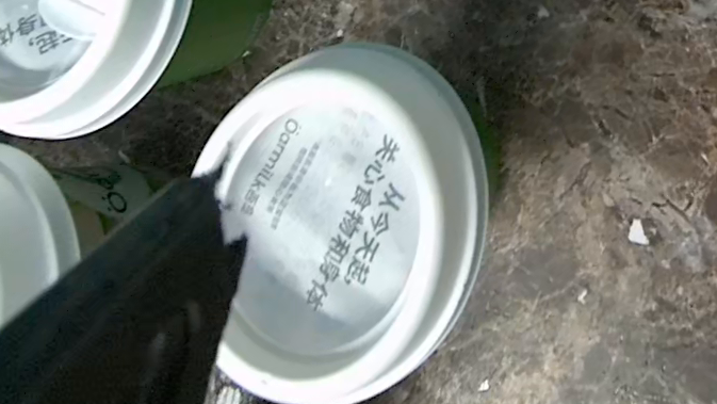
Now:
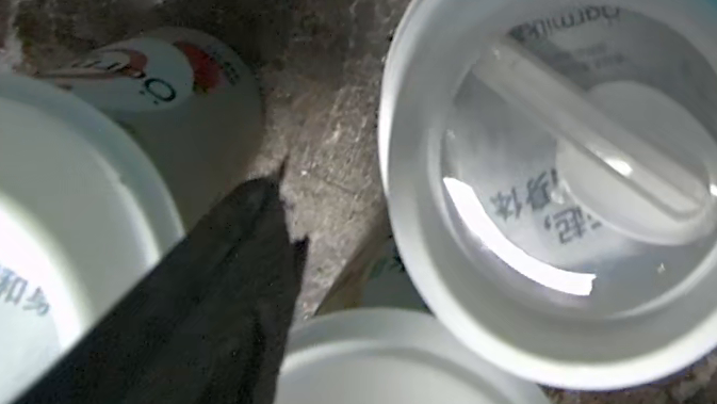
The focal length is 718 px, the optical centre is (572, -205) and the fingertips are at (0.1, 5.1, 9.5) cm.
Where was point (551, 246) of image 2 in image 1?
[32, 56]
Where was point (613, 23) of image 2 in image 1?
out of view
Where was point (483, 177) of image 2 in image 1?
out of view
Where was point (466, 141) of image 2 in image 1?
out of view
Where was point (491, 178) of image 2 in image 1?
out of view
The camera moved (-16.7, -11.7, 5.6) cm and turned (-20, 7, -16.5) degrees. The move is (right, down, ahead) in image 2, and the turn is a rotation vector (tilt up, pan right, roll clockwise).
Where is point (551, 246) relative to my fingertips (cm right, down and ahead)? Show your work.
Same point in image 1: (32, 56)
Lens distortion: small
Corrected for the turn = (32, 56) rotated by (20, -7, 16.5) degrees = (-122, -376)
Parallax in x = -122 - 551 = -673 px
Pixels from centre = -122 - 572 = -694 px
Depth = (focal length * move right - pixels from centre * move ahead) / parallax = (718 * (-16.7) - (-694) * 5.6) / (-673) = (-11990.6 - (-3886.4)) / (-673) = -8104.2 / (-673) = 12.0 cm
Right of the camera: about -0.4 cm
Down from the camera: about 7.0 cm
From the fingertips = (right, down, depth) - fingertips = (-0.4, 7.0, 12.0) - (0.1, 5.1, 9.5) = (-0.5, 1.9, 2.5) cm
Would the fingertips close on that exact spot? no
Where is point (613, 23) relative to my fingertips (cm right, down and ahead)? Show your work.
Same point in image 1: out of view, so can't triangulate
Depth by eye: about 11.6 cm
Right of the camera: about 0.7 cm
Down from the camera: about 3.4 cm
From the fingertips = (right, down, depth) - fingertips = (0.7, 3.4, 11.6) - (0.1, 5.1, 9.5) = (0.6, -1.7, 2.1) cm
Would the fingertips close on that exact spot? no
